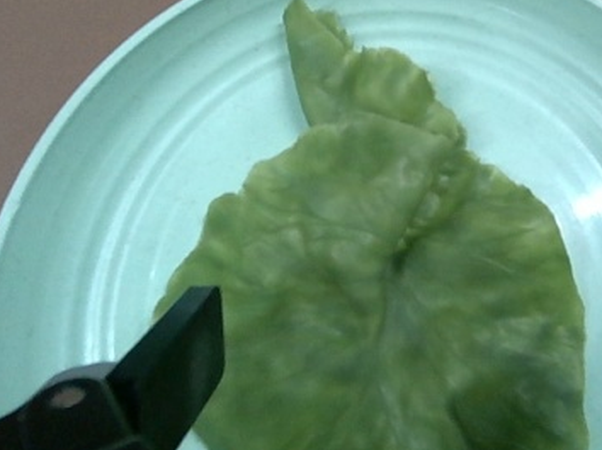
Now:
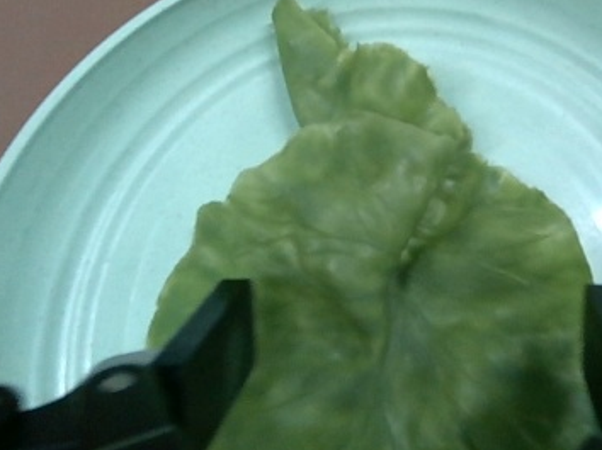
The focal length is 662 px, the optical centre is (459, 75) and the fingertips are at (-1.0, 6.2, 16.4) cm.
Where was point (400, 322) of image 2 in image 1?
[395, 303]
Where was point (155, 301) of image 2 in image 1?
[165, 286]
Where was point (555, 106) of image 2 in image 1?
[543, 107]
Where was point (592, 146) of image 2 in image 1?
[577, 146]
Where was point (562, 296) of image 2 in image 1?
[544, 284]
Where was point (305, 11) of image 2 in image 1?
[313, 12]
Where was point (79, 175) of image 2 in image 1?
[103, 164]
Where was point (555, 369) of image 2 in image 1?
[534, 349]
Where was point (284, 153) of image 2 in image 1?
[294, 149]
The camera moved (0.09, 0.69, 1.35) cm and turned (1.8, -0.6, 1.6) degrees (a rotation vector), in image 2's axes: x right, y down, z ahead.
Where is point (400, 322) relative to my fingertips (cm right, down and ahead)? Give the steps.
Same point in image 1: (395, 303)
Lens distortion: small
With the camera's turn undone = (395, 303) rotated by (-1.8, 0.6, -1.6) degrees = (408, 328)
Disparity in x = 408 - 400 = 8 px, too small to triangulate
Depth ≈ 15.3 cm
Right of the camera = (x - centre x) · depth / focal length = (400 - 459) · 15.3 / 662 = -1.4 cm
Down from the camera = (y - centre y) · depth / focal length = (322 - 75) · 15.3 / 662 = 5.7 cm
From the fingertips = (right, down, depth) - fingertips = (-1.4, 5.7, 15.3) - (-1.0, 6.2, 16.4) = (-0.4, -0.5, -1.1) cm
Between the fingers? yes
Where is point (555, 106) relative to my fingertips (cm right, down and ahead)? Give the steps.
Same point in image 1: (543, 107)
Lens distortion: small, but there's too little parallax to triangulate reliably
Depth ≈ 18.7 cm
Right of the camera = (x - centre x) · depth / focal length = (555 - 459) · 18.7 / 662 = 2.7 cm
Down from the camera = (y - centre y) · depth / focal length = (106 - 75) · 18.7 / 662 = 0.9 cm
From the fingertips = (right, down, depth) - fingertips = (2.7, 0.9, 18.7) - (-1.0, 6.2, 16.4) = (3.7, -5.3, 2.3) cm
Between the fingers? no
